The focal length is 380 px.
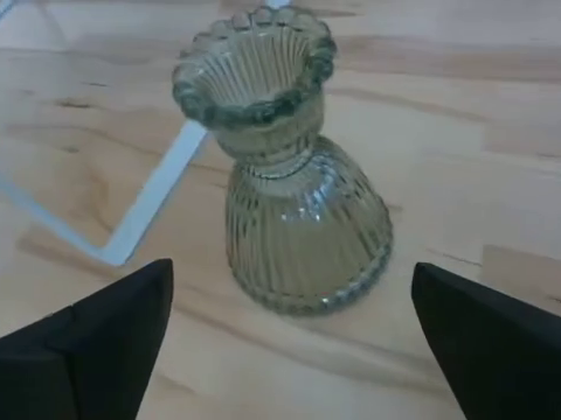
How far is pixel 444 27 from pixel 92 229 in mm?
221

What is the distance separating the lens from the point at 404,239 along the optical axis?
6.23 inches

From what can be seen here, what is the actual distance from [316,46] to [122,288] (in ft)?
0.23

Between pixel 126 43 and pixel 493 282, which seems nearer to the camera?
pixel 493 282

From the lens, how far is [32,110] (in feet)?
0.86

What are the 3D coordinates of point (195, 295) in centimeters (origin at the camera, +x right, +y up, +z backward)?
(-3.7, -3.7, -16.2)

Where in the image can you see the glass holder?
(285, 175)

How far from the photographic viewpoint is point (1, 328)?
6.81 inches

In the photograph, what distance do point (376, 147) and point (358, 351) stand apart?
95 mm

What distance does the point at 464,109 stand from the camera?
186mm

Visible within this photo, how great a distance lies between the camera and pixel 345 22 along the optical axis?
237mm

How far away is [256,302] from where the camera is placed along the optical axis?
156mm

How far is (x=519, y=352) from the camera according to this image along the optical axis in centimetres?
7.0

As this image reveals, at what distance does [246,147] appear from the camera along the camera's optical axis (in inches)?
3.59

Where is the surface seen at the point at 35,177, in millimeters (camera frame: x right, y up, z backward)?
(-149, 20, -223)

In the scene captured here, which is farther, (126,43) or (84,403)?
(126,43)

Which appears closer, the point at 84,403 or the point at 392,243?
the point at 84,403

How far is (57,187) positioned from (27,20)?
0.23 m
